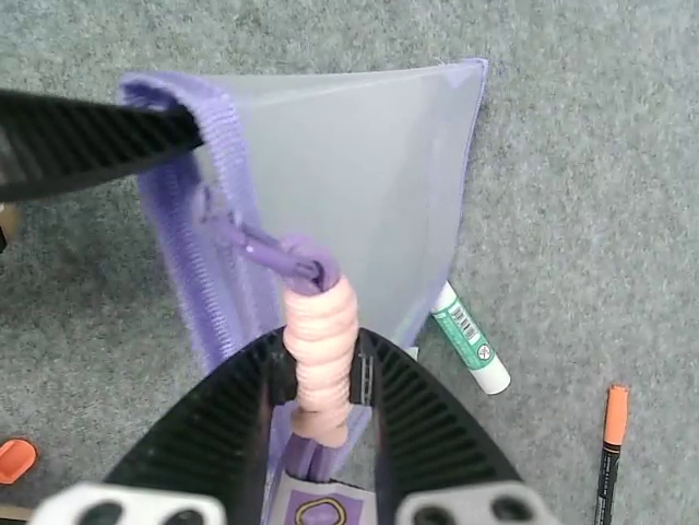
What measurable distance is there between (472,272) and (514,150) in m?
0.091

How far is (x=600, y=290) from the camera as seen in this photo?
0.365 metres

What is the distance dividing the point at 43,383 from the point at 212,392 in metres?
0.217

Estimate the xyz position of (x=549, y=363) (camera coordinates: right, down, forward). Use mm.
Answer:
(148, 76, 356)

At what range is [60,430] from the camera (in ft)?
0.888

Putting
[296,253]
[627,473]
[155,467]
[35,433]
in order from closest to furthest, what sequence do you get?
[155,467], [296,253], [35,433], [627,473]

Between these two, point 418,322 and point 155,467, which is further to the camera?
point 418,322

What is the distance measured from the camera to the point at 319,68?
1.015 feet

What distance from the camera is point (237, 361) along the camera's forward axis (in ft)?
0.374

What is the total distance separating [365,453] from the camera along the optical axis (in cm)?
31.8

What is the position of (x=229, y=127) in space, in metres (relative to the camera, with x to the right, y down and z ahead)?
(-0.028, -0.032, 0.122)

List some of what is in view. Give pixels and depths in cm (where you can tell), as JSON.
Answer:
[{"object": "purple pouch", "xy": [360, 164]}, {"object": "green label", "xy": [470, 340], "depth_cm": 32.0}, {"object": "pink coiled charm", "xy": [319, 317], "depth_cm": 11.7}]

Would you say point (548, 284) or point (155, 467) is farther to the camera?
point (548, 284)

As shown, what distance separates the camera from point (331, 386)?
0.123 metres

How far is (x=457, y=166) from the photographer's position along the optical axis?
349mm

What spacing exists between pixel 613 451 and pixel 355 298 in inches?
12.97

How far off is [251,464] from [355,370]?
0.040 meters

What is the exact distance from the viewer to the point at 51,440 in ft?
0.885
